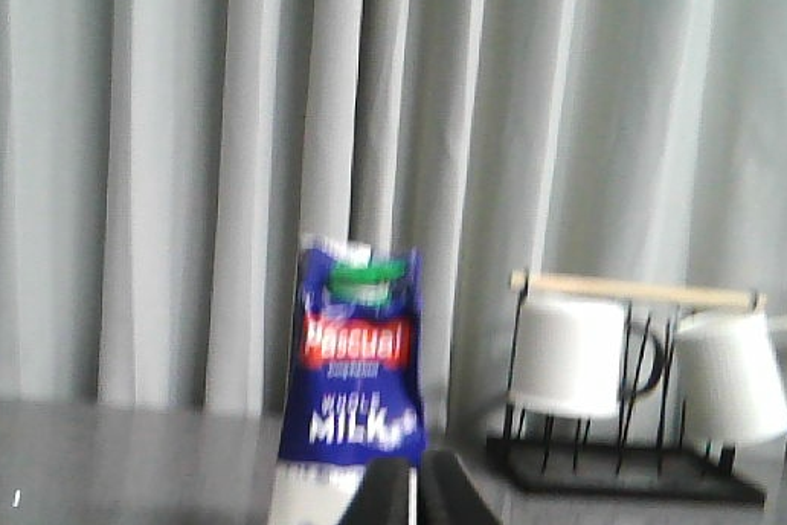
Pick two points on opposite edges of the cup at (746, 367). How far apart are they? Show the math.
Physical size: about 10.8 cm
Endpoints: (739, 314), (757, 441)
Apparent size = sqrt((757 - 739)^2 + (441 - 314)^2) = 128 px
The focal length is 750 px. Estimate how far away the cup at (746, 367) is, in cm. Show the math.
Distance = focal length * physical size / apparent size = 750 * 10.8 / 128 = 63.3 cm
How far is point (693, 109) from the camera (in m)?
0.787
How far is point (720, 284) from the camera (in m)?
0.827
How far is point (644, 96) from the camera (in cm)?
77.5
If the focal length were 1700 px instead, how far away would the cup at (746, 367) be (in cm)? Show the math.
Distance = focal length * physical size / apparent size = 1700 * 10.8 / 128 = 143.4 cm
